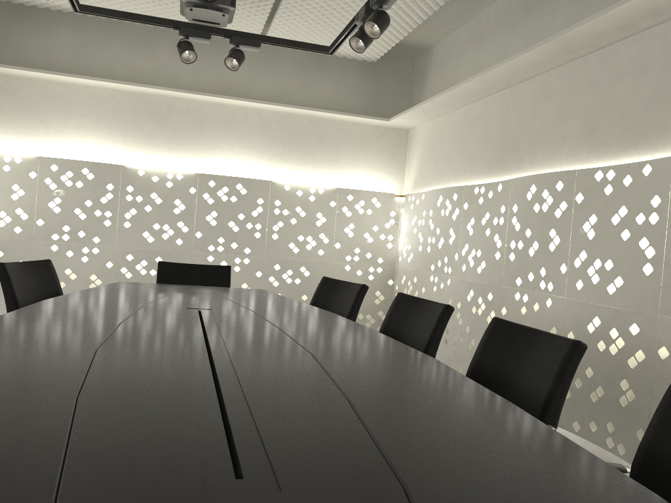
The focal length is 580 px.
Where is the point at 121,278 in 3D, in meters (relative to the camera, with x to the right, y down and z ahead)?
(-1.71, 0.21, 4.64)

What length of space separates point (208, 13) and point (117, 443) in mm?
3240

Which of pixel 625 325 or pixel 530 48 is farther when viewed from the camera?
pixel 530 48

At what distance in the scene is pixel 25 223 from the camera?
444 centimetres

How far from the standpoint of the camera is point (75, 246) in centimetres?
456

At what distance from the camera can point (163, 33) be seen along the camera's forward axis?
15.7ft

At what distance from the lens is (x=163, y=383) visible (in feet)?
3.68

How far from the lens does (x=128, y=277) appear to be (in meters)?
4.79

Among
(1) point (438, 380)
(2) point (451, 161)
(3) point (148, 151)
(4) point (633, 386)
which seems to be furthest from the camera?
(3) point (148, 151)

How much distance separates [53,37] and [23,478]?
4.73 meters

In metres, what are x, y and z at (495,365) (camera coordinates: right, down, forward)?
(0.48, 0.34, 1.74)

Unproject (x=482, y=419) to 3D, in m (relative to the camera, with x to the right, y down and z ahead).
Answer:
(0.27, 0.31, 1.05)

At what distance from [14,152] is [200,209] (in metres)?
1.48

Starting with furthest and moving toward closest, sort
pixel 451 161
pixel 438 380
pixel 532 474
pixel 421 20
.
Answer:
1. pixel 451 161
2. pixel 421 20
3. pixel 438 380
4. pixel 532 474

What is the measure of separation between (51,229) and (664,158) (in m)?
4.14

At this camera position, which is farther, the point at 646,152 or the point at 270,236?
the point at 270,236

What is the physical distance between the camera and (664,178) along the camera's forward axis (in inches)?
94.5

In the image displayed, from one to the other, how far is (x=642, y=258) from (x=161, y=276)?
2.42m

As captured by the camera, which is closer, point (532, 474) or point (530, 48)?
point (532, 474)

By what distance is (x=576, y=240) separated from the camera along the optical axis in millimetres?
2894

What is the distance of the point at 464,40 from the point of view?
4410 millimetres

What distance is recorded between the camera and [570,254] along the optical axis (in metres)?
2.93

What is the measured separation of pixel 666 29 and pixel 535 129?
0.96 metres
